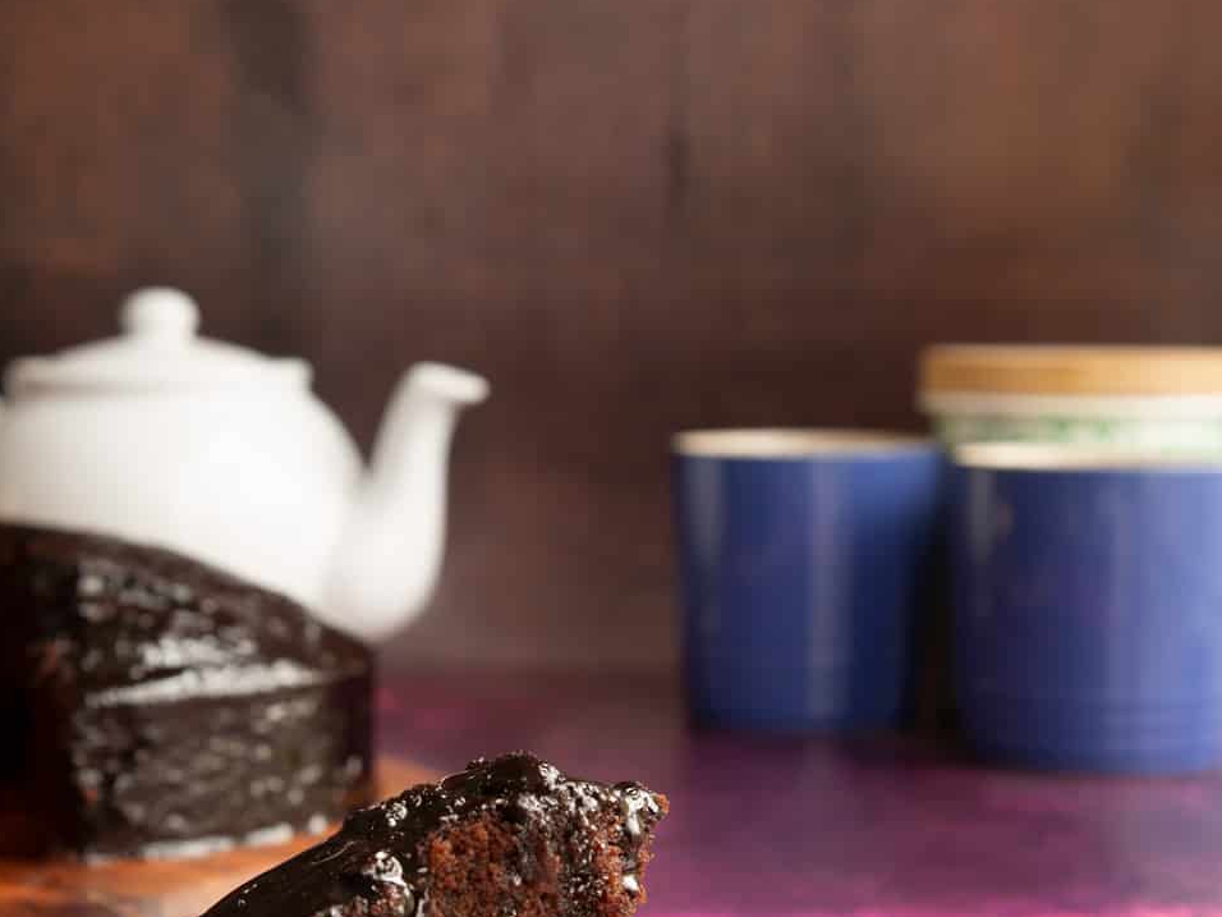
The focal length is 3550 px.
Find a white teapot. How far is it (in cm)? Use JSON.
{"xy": [185, 459], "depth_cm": 101.9}
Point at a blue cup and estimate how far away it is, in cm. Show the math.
Location: (802, 574)
Endpoints: (790, 732), (813, 432)
Apparent size = sqrt((813 - 790)^2 + (732 - 432)^2) = 301 px
True size: about 9.0 cm
Depth = focal length * true size / apparent size = 3550 * 9.0 / 301 = 106.1 cm
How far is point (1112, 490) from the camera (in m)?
0.989
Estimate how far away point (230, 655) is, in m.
0.871
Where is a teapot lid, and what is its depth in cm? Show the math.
Location: (148, 354)
Endpoints: (8, 367), (303, 361)
Apparent size = sqrt((303 - 8)^2 + (367 - 361)^2) = 295 px
True size: about 8.6 cm
Depth = focal length * true size / apparent size = 3550 * 8.6 / 295 = 103.5 cm
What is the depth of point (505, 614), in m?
1.207
